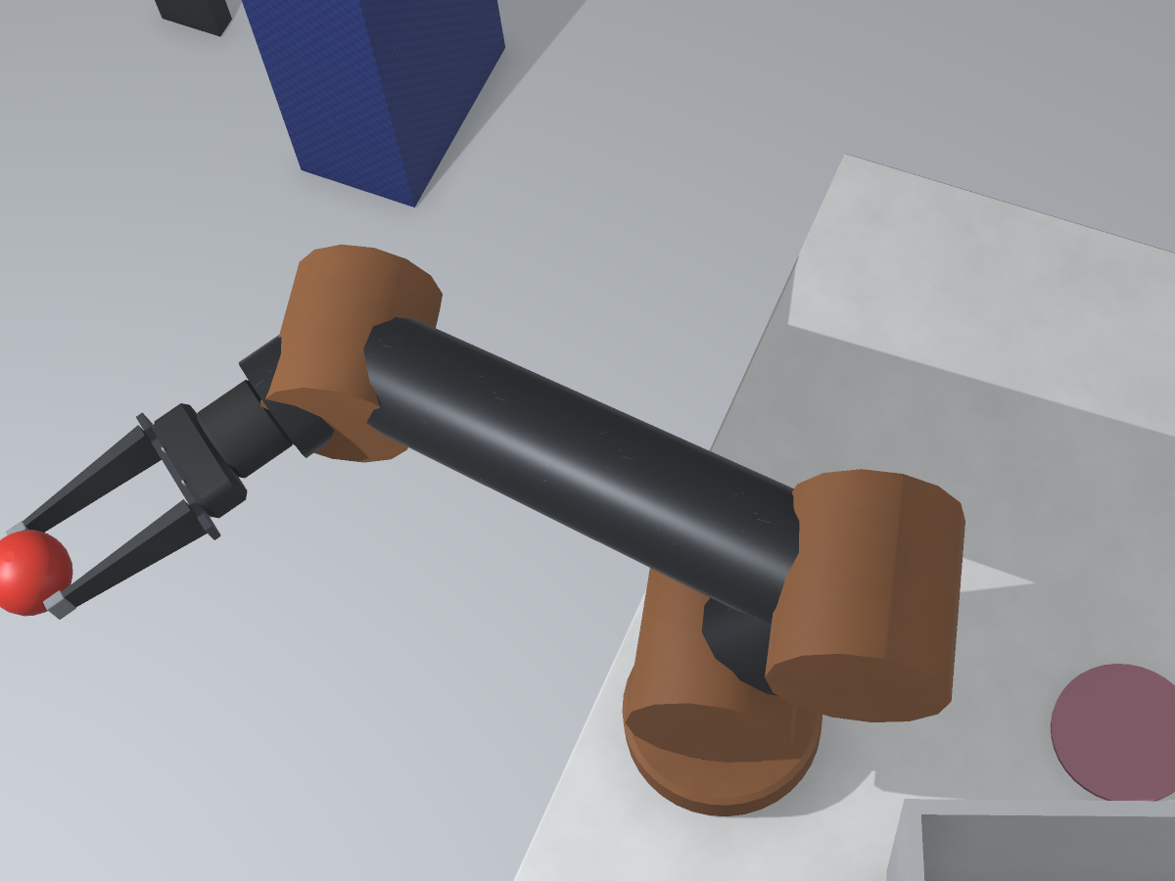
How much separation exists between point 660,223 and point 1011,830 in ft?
4.44

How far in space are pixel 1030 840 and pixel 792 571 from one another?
0.25 metres

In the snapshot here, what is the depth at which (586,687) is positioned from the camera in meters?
2.13

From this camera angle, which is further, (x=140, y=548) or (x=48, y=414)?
(x=48, y=414)

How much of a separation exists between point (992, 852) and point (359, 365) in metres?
0.53

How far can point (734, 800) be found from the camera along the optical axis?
131.2 centimetres

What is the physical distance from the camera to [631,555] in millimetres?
1205

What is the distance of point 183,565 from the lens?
224.3cm

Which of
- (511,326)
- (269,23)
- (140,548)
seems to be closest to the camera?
(140,548)

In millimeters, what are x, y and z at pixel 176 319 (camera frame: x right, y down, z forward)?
(-524, -154, 2407)

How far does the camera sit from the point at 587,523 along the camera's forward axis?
1209 millimetres

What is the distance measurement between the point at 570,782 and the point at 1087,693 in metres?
0.38

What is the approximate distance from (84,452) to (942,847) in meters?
1.42

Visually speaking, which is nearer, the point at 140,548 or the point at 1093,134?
the point at 140,548

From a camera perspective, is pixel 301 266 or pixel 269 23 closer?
pixel 301 266

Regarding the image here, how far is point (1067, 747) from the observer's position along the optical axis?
134.2 cm

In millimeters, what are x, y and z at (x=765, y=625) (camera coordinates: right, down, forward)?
(108, 113, 1148)

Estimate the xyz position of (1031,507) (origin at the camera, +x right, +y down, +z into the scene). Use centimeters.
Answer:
(33.8, 5.1, 143.6)

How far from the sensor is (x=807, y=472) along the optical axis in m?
1.46

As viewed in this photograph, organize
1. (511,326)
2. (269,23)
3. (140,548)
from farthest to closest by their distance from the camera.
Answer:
(511,326) > (269,23) > (140,548)

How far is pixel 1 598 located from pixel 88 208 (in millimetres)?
1286

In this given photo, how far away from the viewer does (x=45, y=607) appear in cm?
132.0

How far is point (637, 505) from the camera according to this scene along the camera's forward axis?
117.6 cm
